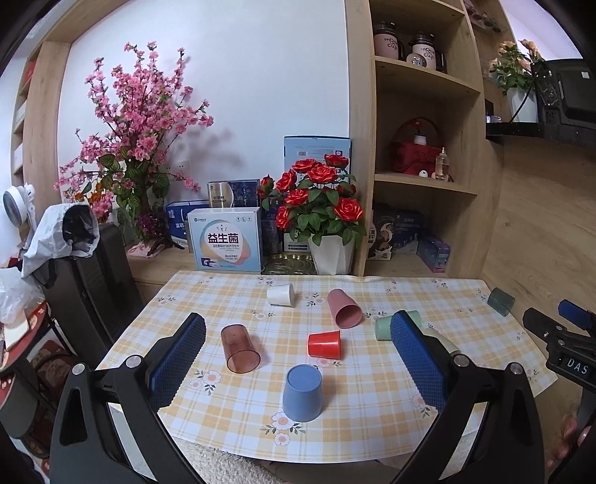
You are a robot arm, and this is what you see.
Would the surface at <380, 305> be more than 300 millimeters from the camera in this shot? Yes
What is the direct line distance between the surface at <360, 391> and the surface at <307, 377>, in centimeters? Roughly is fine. ~15 centimeters
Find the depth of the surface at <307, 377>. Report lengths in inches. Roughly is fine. ~12 inches
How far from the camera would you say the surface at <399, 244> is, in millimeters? ~1007 millimeters
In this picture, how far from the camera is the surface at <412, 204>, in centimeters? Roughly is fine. ~100 centimeters
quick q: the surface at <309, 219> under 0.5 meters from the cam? No
